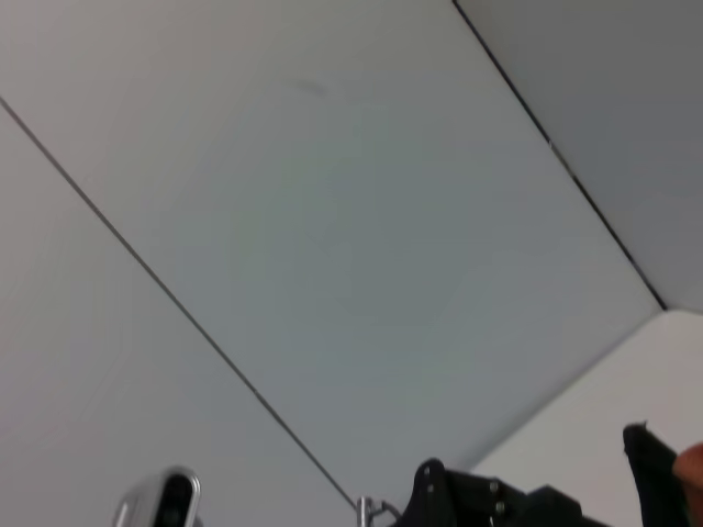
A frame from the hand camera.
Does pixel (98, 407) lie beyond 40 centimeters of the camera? Yes.
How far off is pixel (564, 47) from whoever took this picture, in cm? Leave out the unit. 61.9
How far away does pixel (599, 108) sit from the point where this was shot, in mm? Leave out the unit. 623
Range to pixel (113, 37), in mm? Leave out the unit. 631
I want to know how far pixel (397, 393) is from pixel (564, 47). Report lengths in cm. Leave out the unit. 38.5
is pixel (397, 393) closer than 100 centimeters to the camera Yes.
